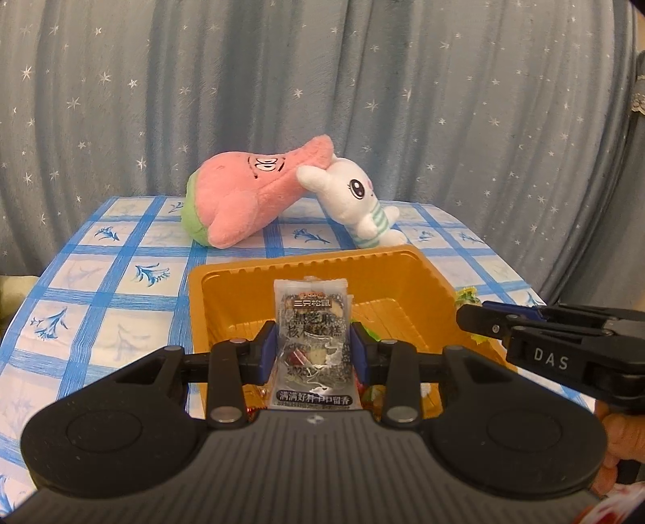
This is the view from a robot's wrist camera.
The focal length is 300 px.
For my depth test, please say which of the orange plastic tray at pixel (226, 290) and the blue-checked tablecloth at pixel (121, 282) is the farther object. The farther one is the blue-checked tablecloth.
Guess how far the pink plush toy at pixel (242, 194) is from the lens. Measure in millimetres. It's 385 mm away.
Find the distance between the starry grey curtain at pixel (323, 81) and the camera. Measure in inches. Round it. Around 20 in.
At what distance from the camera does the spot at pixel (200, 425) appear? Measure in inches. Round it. That's 2 in.
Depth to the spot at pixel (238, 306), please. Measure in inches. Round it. Roughly 12 in.
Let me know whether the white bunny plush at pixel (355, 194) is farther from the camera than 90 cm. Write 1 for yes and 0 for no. 0
